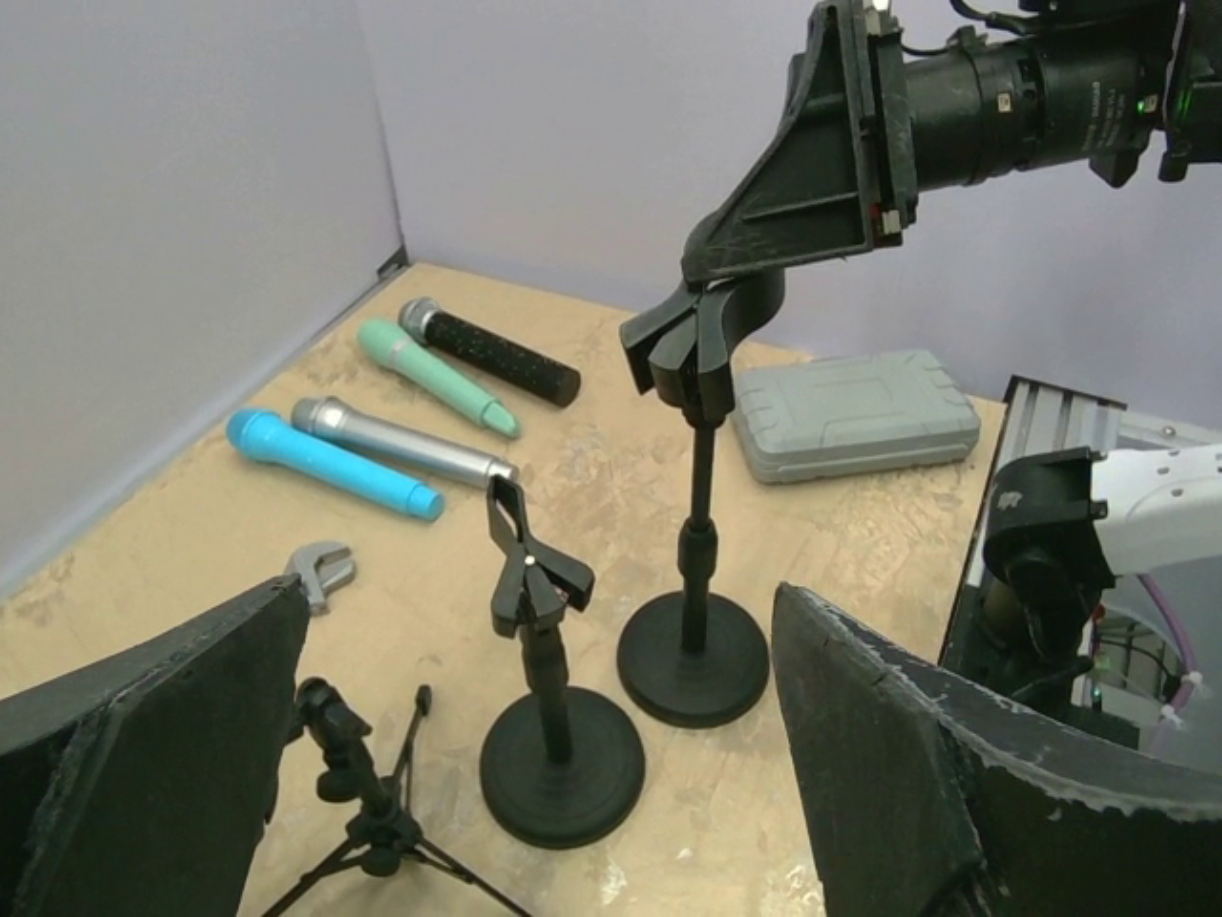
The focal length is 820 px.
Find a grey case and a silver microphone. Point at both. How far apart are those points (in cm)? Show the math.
Grey case: at (848, 415), depth ≈ 71.3 cm
Silver microphone: at (325, 419), depth ≈ 76.9 cm
Offset in the image plane ≈ 47.3 cm
Depth offset = 76.9 − 71.3 = 5.6 cm
Distance = √(offset in the image plane² + depth offset²) = √(47.3² + 5.6²) = 47.6 cm
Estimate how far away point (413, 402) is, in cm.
83.8
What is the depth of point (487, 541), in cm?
69.5
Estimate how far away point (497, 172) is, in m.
0.930
